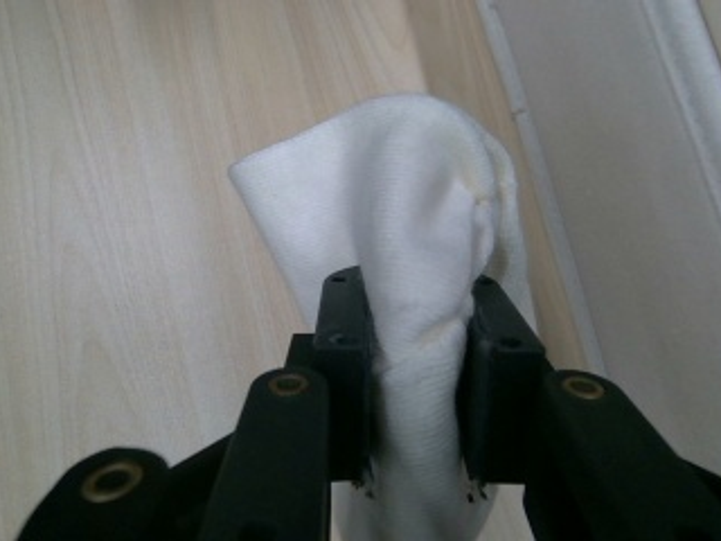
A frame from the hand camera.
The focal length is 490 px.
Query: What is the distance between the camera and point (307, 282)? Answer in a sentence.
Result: It's roughly 0.106 m from the lens.
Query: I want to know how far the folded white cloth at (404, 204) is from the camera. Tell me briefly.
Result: Approximately 0.085 m.
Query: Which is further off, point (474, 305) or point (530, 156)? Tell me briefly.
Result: point (530, 156)
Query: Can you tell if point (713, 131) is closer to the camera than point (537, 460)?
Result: no
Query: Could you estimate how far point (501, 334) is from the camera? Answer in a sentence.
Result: The depth is 0.077 m.
